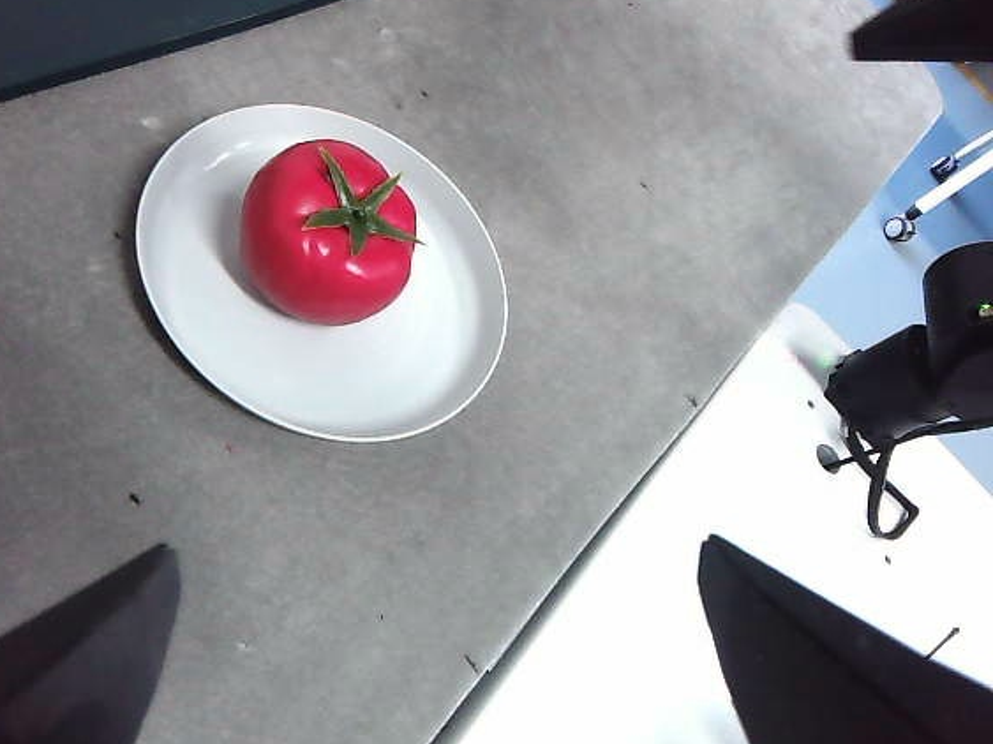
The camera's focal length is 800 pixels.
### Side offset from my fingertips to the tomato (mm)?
Left: 52 millimetres.

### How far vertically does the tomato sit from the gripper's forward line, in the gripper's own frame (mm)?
Up: 4 millimetres.

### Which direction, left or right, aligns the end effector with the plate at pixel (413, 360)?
Left.

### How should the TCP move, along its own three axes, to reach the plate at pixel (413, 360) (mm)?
Left: 16 millimetres, down: 67 millimetres, forward: 278 millimetres.

